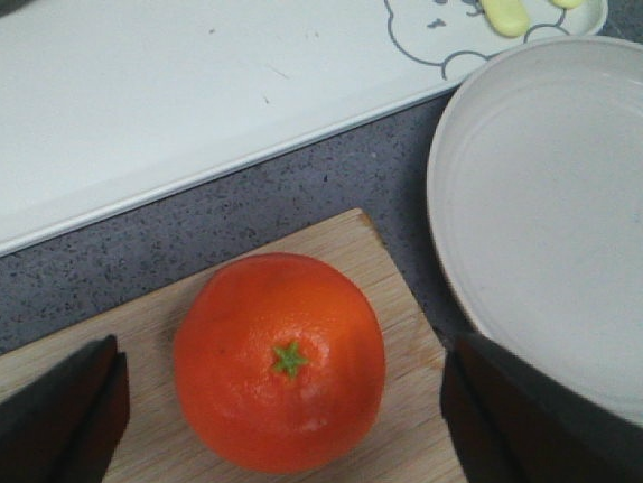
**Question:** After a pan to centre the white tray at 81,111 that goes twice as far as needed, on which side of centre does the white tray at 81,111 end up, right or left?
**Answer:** Right

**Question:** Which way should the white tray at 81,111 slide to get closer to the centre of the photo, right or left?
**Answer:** Right

